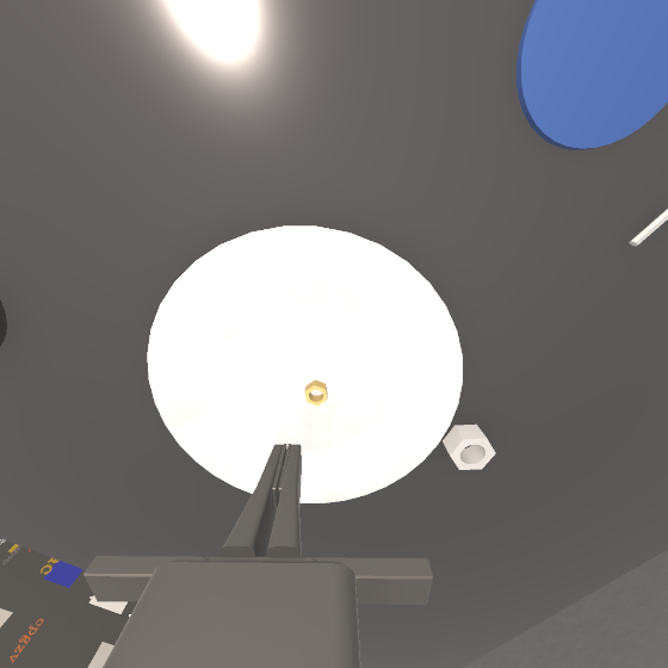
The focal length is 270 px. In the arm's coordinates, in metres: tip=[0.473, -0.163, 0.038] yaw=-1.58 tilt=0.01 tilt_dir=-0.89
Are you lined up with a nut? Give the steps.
Nut: at (314, 397)
Where the gripper would land: (303, 381)
Error right in the image ~ 0.009 m
Error up in the image ~ -0.012 m
Image right, in the arm's axes = (cos(yaw), sin(yaw)) = (cos(-1.58), sin(-1.58)) = (-0.009, -1.000)
Image up, in the arm's axes = (-sin(yaw), cos(yaw)) = (1.000, -0.009)
Move = error right * image right + error up * image up = 0.009 * (-0.009, -1.000) + (-0.012) * (1.000, -0.009) = (-0.012, -0.009) m
New position = tip + move = (0.473, -0.163) + (-0.012, -0.009) = (0.461, -0.172) m
Distance to move = sqrt((-0.012)**2 + (-0.009)**2) = 0.015 m
Lined up (within 0.02 m)? 0.015 < 0.02, so yes
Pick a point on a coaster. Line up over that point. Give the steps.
Coaster: at (593, 69)
Where the gripper would land: (303, 381)
Error right in the image ~ 0.163 m
Error up in the image ~ 0.192 m
Image right, in the arm's axes = (cos(yaw), sin(yaw)) = (cos(-1.58), sin(-1.58)) = (-0.009, -1.000)
Image up, in the arm's axes = (-sin(yaw), cos(yaw)) = (1.000, -0.009)
Move = error right * image right + error up * image up = 0.163 * (-0.009, -1.000) + 0.192 * (1.000, -0.009) = (0.191, -0.165) m
New position = tip + move = (0.473, -0.163) + (0.191, -0.165) = (0.664, -0.328) m
Distance to move = sqrt(0.191**2 + (-0.165)**2) = 0.252 m
Already lined up (within 0.02 m)? 0.252 >= 0.02, so no
